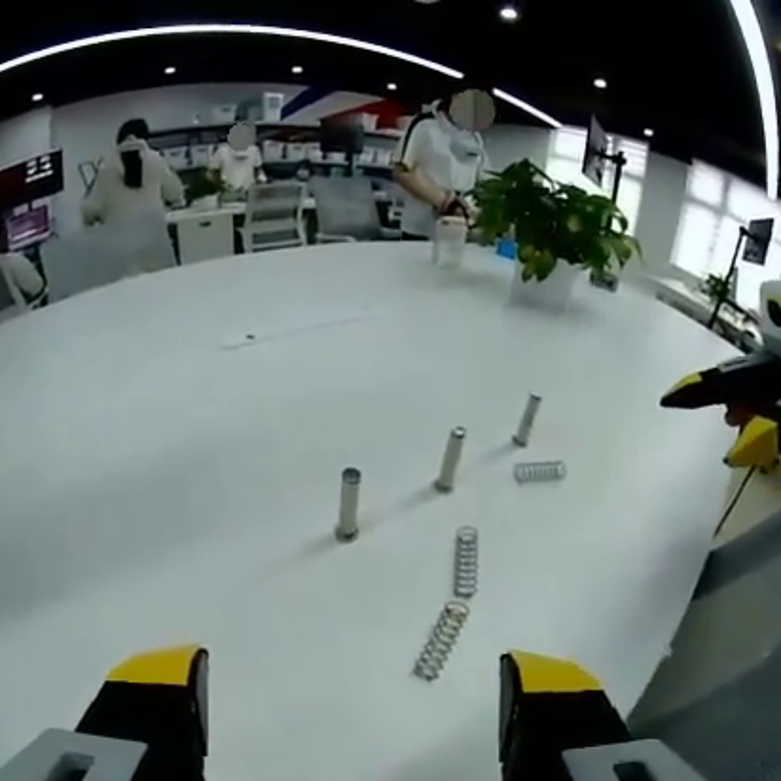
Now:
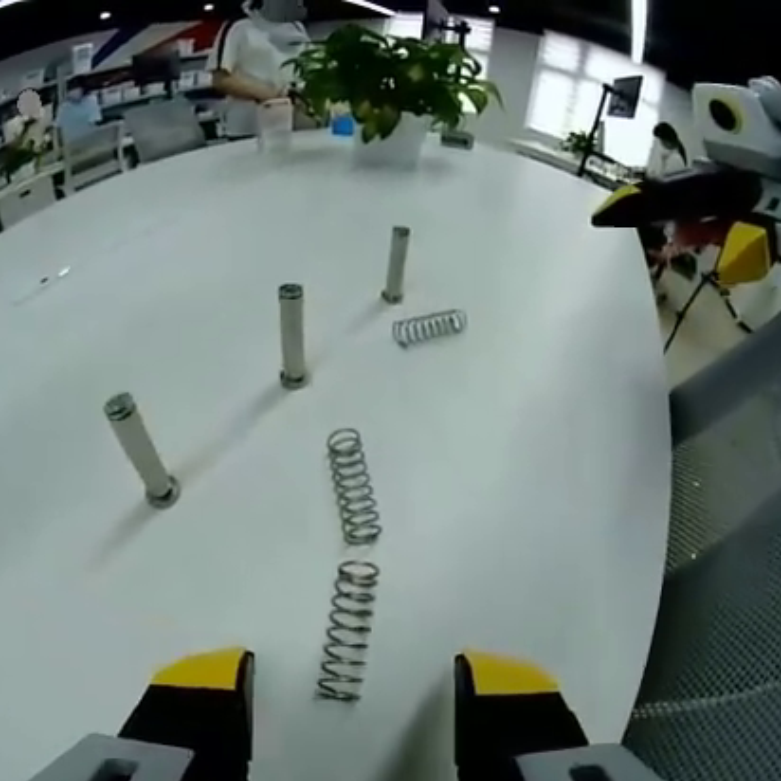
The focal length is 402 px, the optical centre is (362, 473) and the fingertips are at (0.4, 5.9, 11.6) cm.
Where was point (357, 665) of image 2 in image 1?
[440, 662]
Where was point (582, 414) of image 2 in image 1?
[627, 559]
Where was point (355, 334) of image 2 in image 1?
[488, 464]
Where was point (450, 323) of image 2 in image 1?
[555, 471]
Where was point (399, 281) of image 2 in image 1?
[527, 430]
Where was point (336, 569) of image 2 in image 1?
[442, 607]
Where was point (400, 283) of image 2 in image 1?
[528, 432]
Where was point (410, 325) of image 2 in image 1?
[526, 467]
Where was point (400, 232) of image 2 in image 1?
[535, 398]
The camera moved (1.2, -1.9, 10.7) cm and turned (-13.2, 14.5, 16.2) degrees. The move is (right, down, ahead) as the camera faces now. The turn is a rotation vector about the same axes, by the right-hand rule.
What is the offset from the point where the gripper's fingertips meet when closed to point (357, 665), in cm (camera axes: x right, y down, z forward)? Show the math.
Same point in image 1: (440, 662)
Lens distortion: large, but it mostly cancels out here
With the camera's turn undone = (440, 662) rotated by (13.2, -14.5, -16.2) degrees = (369, 543)
Parallax in y = 543 - 665 = -122 px
Pixels from centre = 543 - 473 = 70 px
Depth = (focal length * move down - pixels from centre * move ahead) / parallax = (402 * (-1.9) - 70 * 10.7) / (-122) = (-763.8 - 749) / (-122) = -1512.8 / (-122) = 12.4 cm
Right of the camera ≈ -0.1 cm
Down from the camera ≈ 6.5 cm
From the fingertips = (right, down, depth) - fingertips = (-0.1, 6.5, 12.4) - (0.4, 5.9, 11.6) = (-0.5, 0.6, 0.8) cm
Between the fingers? maybe
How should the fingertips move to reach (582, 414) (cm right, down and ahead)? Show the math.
Same point in image 1: (627, 559)
Lens distortion: too large to triangulate
Depth ≈ 22.3 cm
Right of the camera ≈ 13.9 cm
Down from the camera ≈ -3.7 cm
From the fingertips = (right, down, depth) - fingertips = (13.9, -3.7, 22.3) - (0.4, 5.9, 11.6) = (13.5, -9.6, 10.7) cm
Between the fingers? no
